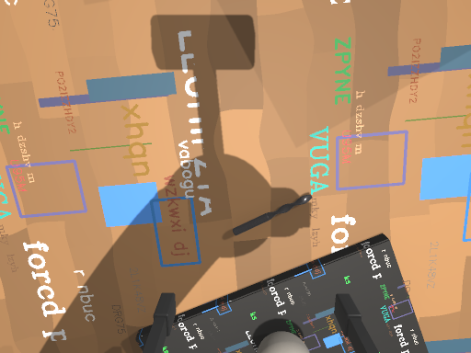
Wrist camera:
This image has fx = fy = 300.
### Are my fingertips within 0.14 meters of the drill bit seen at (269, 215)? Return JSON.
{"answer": true}

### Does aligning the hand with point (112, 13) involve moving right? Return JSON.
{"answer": false}

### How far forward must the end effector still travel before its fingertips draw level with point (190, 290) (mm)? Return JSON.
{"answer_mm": 89}

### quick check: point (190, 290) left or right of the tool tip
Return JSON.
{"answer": "left"}

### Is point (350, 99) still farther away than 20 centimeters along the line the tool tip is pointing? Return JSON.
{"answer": false}

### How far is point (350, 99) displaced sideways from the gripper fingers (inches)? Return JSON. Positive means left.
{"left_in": -2.8}

